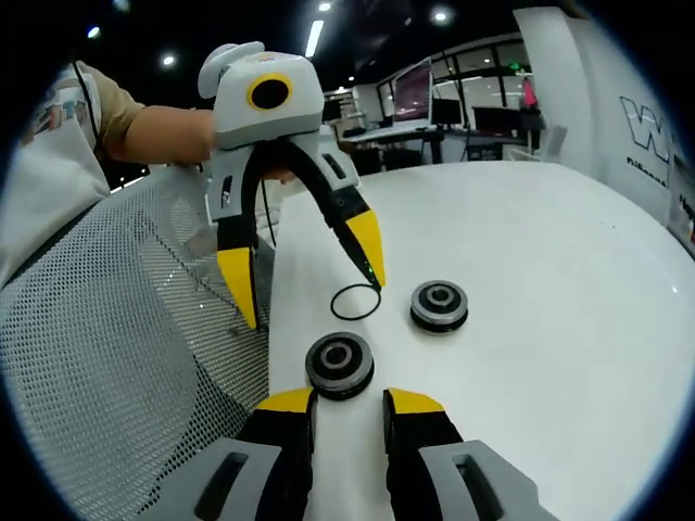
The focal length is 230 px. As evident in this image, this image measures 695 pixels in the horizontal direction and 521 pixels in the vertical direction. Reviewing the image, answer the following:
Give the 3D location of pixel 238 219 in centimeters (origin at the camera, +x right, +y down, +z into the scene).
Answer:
(-6.7, -3.3, 12.3)

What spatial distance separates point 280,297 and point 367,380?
129mm

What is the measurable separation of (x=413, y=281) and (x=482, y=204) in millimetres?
229

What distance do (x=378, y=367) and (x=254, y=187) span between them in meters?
0.159

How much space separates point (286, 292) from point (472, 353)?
17.7cm

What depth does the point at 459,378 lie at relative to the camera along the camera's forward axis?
12.2cm

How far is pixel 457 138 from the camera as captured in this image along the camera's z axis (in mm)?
1568

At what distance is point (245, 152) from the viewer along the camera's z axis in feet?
0.438

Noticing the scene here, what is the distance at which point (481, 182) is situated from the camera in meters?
0.403

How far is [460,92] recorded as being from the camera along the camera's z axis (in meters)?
2.360

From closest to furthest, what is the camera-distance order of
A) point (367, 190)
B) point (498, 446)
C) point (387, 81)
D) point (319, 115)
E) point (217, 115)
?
1. point (498, 446)
2. point (217, 115)
3. point (319, 115)
4. point (367, 190)
5. point (387, 81)

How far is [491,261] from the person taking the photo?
0.667ft

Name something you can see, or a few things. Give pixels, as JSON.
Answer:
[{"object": "loose ring", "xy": [357, 303]}]

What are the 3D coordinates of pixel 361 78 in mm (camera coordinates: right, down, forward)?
(205, -3789, 3191)

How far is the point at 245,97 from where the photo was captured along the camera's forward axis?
0.324ft

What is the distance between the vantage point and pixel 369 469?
89 millimetres

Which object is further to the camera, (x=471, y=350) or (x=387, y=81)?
(x=387, y=81)

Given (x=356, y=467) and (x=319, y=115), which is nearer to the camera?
(x=356, y=467)
